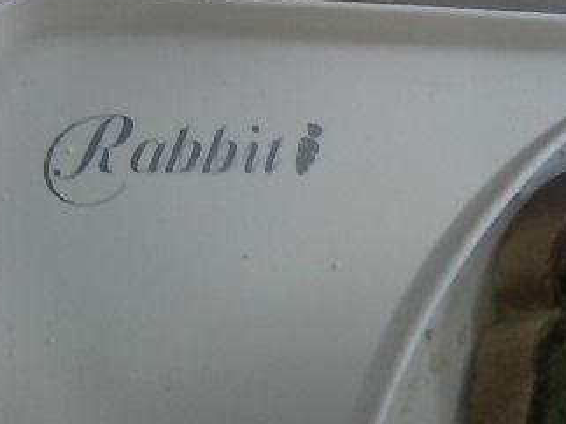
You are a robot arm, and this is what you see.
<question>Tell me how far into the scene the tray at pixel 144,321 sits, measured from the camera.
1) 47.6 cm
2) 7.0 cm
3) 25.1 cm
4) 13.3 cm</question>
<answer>3</answer>
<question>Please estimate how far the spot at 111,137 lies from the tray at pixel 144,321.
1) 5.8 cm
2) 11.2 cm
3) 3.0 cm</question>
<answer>1</answer>
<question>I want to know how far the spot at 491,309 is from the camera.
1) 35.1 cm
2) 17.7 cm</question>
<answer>2</answer>
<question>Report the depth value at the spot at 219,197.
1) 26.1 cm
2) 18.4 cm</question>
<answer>1</answer>
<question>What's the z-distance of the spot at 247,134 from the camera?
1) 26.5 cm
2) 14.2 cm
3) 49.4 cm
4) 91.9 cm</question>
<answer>1</answer>
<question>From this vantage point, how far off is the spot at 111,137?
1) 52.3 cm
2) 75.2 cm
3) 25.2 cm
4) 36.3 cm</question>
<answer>3</answer>
